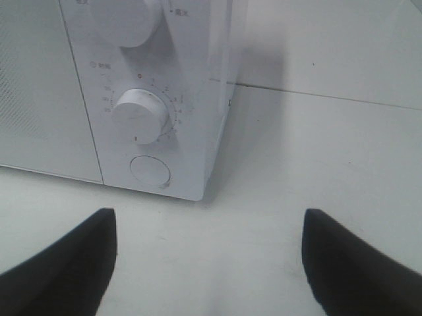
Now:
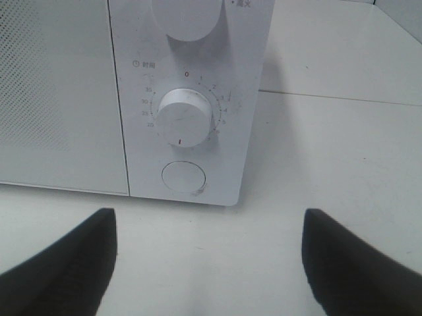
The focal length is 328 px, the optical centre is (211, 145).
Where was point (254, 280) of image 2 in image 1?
[206, 272]
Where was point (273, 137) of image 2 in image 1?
[260, 135]
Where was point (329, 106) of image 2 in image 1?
[326, 106]
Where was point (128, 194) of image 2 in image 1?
[102, 183]
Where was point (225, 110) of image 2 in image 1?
[179, 111]
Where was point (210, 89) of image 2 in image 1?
[163, 91]
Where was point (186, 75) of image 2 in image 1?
[139, 77]
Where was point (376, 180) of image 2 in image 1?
[356, 184]
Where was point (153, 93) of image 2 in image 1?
[112, 92]
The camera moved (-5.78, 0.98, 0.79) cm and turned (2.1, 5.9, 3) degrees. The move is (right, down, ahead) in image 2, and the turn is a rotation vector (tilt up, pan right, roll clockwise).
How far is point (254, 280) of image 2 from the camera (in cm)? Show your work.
In image 1: (206, 272)
Lens distortion: small
Corrected for the turn = (206, 272) rotated by (-2.1, -5.9, -3) degrees = (179, 288)
Parallax in x = 179 - 254 = -75 px
Pixels from centre = 179 - 211 = -32 px
Depth = (focal length · move right - pixels from centre · move ahead) / parallax = (328 · (-5.78) - (-32) · 0.79) / (-75) = (-1895.84 - (-25.28)) / (-75) = -1870.56 / (-75) = 24.9 cm
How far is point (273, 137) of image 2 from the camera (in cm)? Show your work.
In image 1: (260, 135)
Lens distortion: small
Corrected for the turn = (260, 135) rotated by (-2.1, -5.9, -3) degrees = (226, 145)
Parallax in x = 226 - 273 = -47 px
Pixels from centre = 226 - 211 = 15 px
Depth = (focal length · move right - pixels from centre · move ahead) / parallax = (328 · (-5.78) - 15 · 0.79) / (-47) = (-1895.84 - 11.85) / (-47) = -1907.69 / (-47) = 40.6 cm
